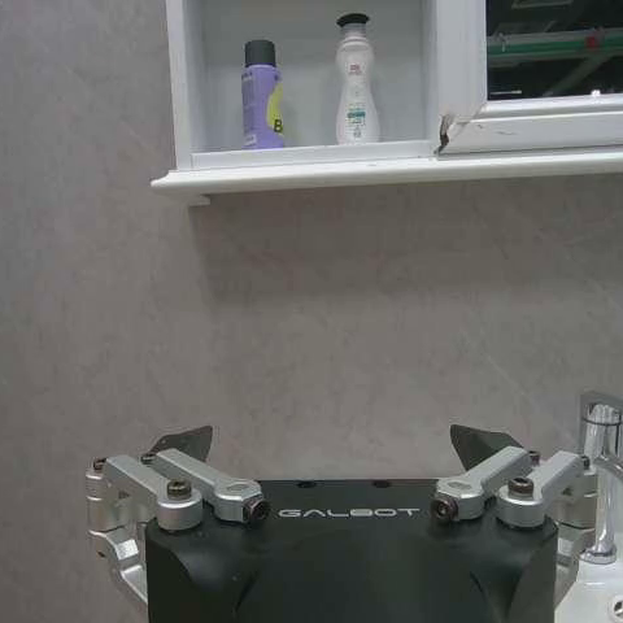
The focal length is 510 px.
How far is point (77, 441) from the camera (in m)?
0.699
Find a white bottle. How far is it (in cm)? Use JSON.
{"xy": [356, 79], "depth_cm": 55.8}
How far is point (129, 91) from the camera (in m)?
0.646
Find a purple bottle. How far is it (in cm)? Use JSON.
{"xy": [262, 95], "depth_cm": 55.4}
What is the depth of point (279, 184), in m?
0.501
